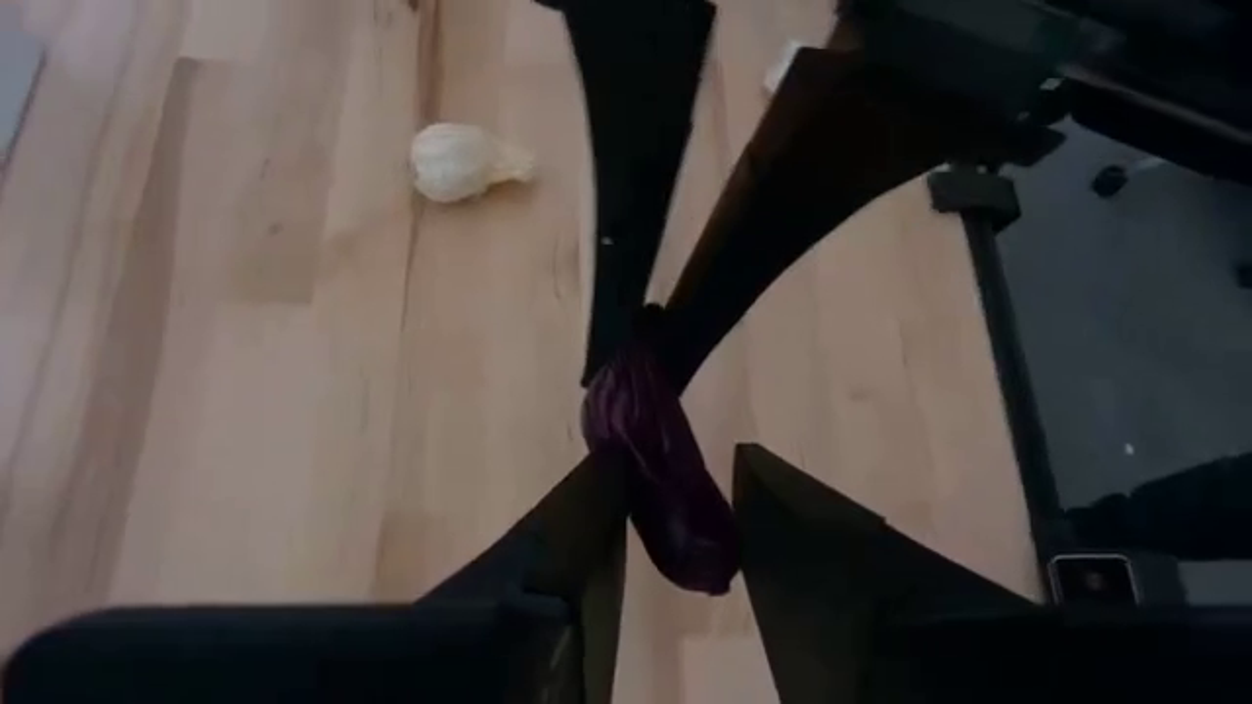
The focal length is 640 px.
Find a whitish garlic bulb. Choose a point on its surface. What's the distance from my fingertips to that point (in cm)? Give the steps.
Where the fingertips would meet: pixel (689, 469), depth ≈ 11.0 cm
Whitish garlic bulb: pixel (462, 159), depth ≈ 32.8 cm
Ahead = object depth - fingertip depth = 32.8 - 11.0 = 21.8 cm
Right of the fingertips ≈ -9.7 cm
Down from the fingertips ≈ -12.2 cm
Straight-line distance = √(ahead² + right² + down²) = √(21.8² + (-9.7)² + (-12.2)²) = 26.8 cm
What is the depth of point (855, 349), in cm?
34.5
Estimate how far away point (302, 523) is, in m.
0.282
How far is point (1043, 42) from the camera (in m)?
0.070
